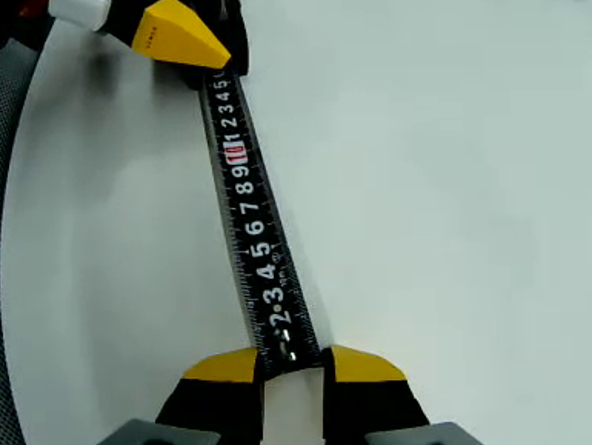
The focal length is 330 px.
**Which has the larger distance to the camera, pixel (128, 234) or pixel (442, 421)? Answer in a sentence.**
Pixel (128, 234) is the farther one.

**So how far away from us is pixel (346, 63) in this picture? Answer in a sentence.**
The depth is 18.0cm.

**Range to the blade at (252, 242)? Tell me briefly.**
Looks like 13.0cm.

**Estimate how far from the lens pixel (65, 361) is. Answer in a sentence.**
The depth is 13.2cm.

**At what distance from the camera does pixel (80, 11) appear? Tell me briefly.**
10.9cm from the camera.

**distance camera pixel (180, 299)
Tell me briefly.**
13.9cm or so.

